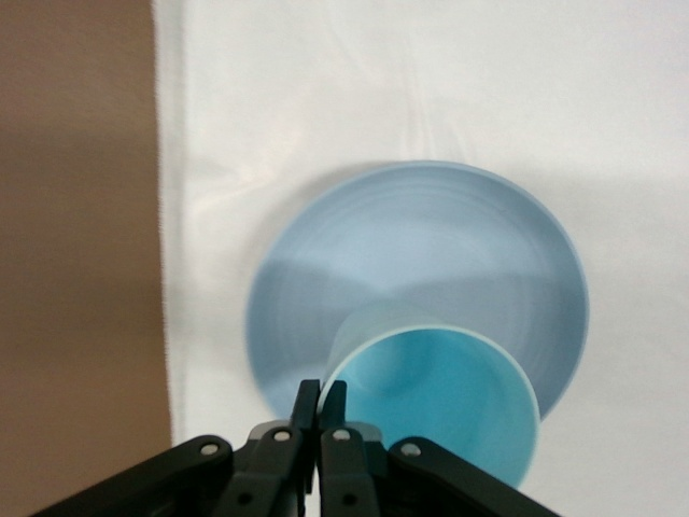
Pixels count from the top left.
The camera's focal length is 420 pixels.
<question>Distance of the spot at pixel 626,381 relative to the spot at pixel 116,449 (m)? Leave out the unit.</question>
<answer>0.346</answer>
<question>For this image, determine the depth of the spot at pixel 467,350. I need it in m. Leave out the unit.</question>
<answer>0.210</answer>
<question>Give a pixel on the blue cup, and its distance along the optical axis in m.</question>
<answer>447,403, 0.212 m</answer>
